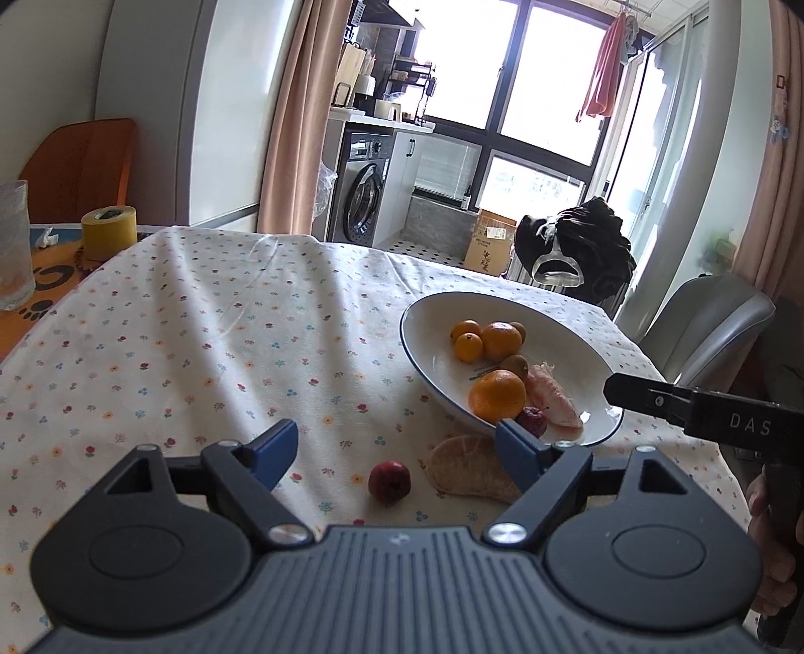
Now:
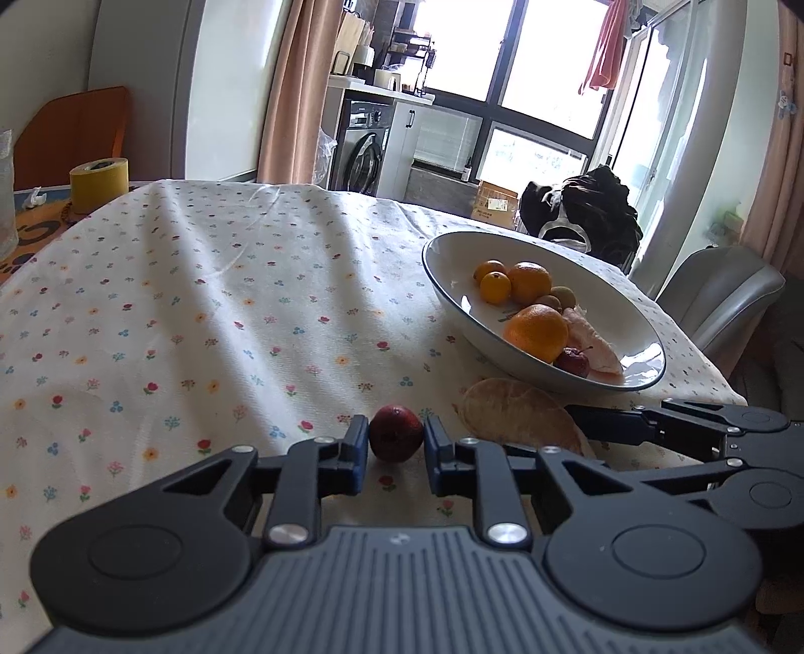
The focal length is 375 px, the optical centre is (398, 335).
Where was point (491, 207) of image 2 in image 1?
[490, 235]
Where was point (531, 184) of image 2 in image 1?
[526, 218]
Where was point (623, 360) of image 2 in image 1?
[582, 415]
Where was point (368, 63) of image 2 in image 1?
[369, 93]
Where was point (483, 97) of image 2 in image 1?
[482, 125]
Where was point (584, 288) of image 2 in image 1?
[554, 343]
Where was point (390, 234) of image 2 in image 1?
[378, 290]
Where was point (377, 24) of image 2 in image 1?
[379, 53]
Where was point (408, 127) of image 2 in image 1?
[408, 156]
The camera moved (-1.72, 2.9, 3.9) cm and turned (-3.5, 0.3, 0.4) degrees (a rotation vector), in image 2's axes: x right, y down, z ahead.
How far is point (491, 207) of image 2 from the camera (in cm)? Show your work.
Match in image 1: (490, 235)
Lens distortion: too large to triangulate
Depth by eye ≈ 232.9 cm
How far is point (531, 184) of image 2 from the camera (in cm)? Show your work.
Match in image 1: (526, 218)
Lens distortion: too large to triangulate
Depth by eye ≈ 114.8 cm
